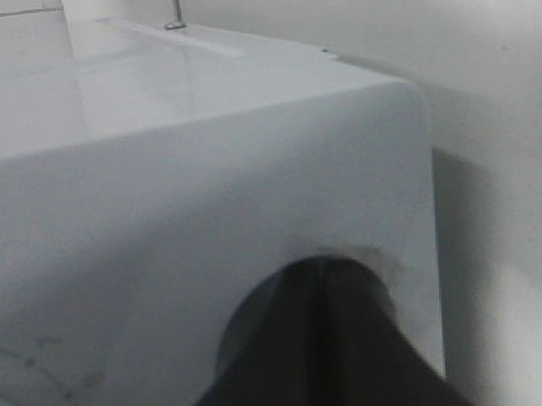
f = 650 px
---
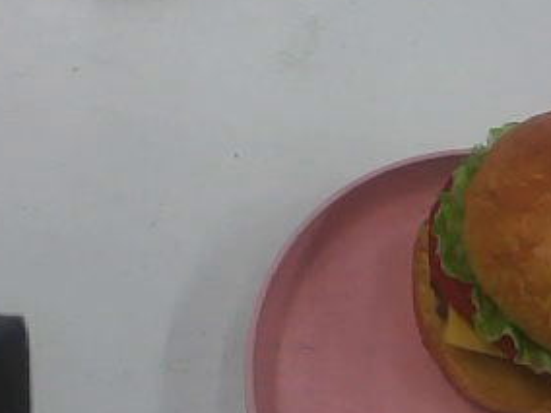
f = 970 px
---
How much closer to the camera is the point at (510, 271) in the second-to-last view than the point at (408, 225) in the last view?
0.274 m
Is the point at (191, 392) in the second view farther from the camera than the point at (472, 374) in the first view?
Yes
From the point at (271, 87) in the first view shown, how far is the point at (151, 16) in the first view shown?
0.285 m
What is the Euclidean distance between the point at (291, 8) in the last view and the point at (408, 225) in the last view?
0.168 m
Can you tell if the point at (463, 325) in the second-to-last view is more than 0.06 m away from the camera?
Yes
